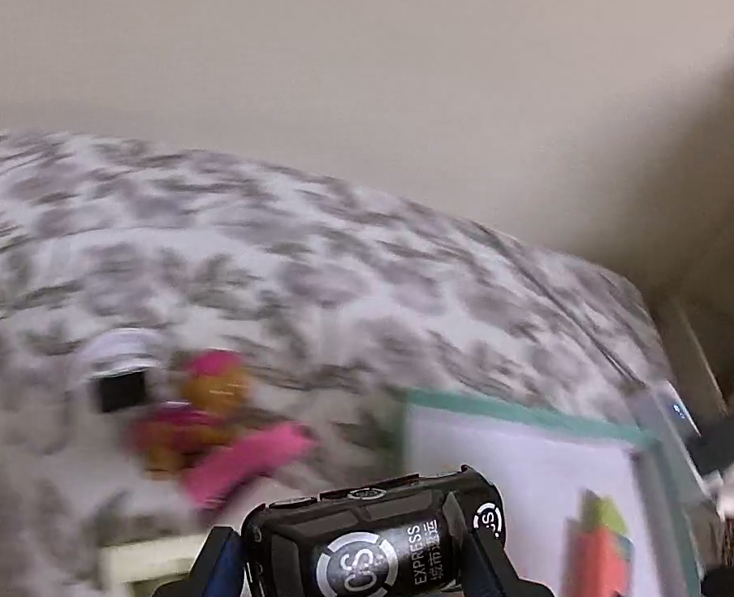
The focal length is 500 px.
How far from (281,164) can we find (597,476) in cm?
40.0

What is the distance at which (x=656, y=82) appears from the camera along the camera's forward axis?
439 millimetres

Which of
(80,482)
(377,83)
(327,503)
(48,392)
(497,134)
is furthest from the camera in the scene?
(497,134)

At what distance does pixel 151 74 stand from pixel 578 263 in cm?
50.0

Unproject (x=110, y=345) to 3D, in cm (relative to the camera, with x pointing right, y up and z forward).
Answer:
(-15.2, -2.2, 26.9)

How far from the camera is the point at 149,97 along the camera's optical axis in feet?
1.42

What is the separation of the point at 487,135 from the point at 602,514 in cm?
36.9

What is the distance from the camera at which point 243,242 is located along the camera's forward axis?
0.38 m

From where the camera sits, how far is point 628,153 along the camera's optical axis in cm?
49.5

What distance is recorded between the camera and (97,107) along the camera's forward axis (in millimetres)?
430

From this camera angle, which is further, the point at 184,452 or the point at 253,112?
the point at 253,112

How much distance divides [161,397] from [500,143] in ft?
1.33

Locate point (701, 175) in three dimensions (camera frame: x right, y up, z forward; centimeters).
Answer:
(40.4, 17.6, 50.3)

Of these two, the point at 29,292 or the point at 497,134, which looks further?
the point at 497,134

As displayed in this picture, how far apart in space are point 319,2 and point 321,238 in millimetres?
223

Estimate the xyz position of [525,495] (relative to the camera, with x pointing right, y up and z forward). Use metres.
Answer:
(0.106, -0.125, 0.296)

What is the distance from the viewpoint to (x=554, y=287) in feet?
1.62

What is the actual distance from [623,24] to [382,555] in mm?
525

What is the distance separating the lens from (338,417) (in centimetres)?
29.8

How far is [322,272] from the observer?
15.19 inches

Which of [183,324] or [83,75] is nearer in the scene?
[183,324]

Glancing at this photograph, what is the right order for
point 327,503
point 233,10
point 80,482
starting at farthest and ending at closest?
point 233,10 → point 80,482 → point 327,503

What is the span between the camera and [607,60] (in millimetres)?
429
